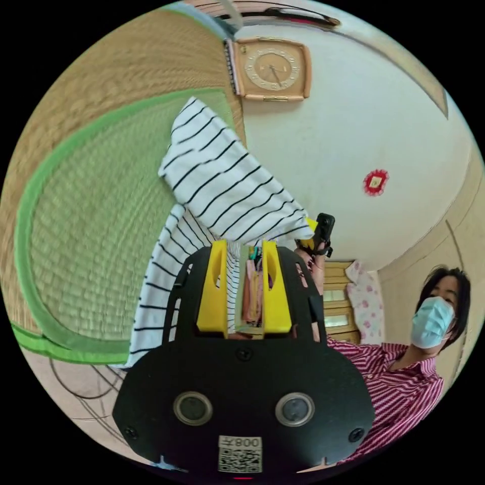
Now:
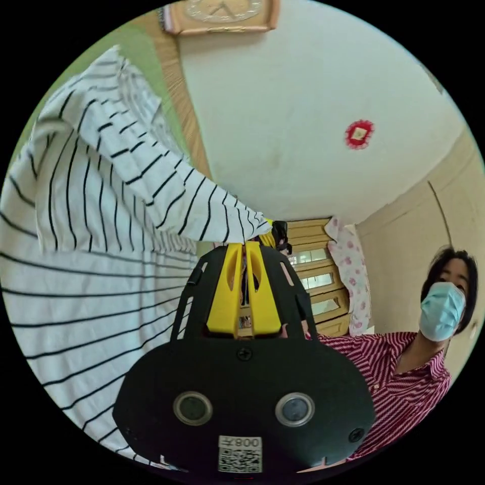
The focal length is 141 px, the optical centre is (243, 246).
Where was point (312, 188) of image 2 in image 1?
[335, 231]
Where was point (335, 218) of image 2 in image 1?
[357, 262]
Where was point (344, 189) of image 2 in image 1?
[365, 234]
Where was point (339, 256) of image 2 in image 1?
[356, 299]
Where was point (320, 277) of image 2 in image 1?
[335, 317]
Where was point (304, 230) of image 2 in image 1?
[326, 270]
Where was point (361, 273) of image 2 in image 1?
[377, 317]
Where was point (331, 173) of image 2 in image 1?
[351, 217]
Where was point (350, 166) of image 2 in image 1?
[368, 212]
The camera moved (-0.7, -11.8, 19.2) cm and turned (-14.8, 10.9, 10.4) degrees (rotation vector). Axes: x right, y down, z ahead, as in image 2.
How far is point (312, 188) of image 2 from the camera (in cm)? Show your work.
In image 1: (335, 231)
Lens distortion: too large to triangulate
Depth by eye ≈ 116.6 cm
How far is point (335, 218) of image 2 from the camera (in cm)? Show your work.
In image 1: (357, 262)
Lens distortion: too large to triangulate
Depth by eye ≈ 180.1 cm
